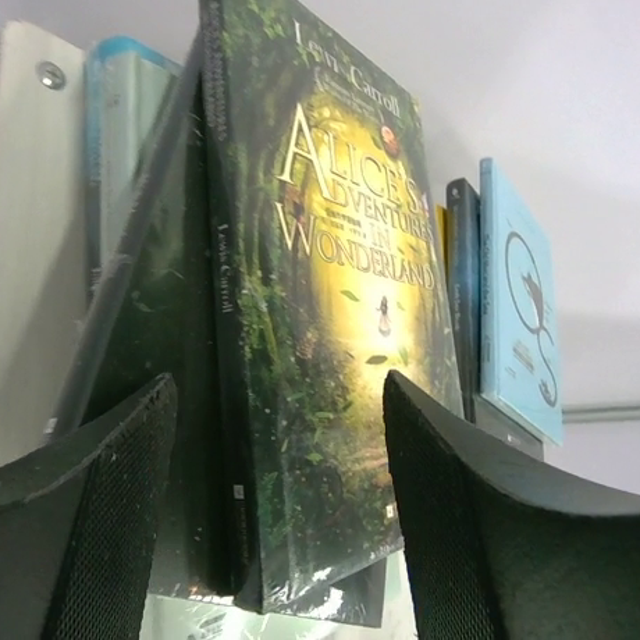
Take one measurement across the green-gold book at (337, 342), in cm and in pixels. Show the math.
Physical span ≈ 21.3 cm
Opposite edges: (318, 18), (351, 572)
Span in pixels = sqrt((351 - 318)^2 + (572 - 18)^2) = 555 px
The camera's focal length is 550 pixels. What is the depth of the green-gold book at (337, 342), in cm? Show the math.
Depth = focal length * physical span / span in pixels = 550 * 21.3 / 555 = 21.1 cm
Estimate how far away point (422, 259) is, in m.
0.26
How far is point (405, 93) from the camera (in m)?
0.28
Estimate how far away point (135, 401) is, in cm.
11.7
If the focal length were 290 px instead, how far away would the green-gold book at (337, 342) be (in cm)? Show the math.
Depth = focal length * physical span / span in pixels = 290 * 21.3 / 555 = 11.1 cm
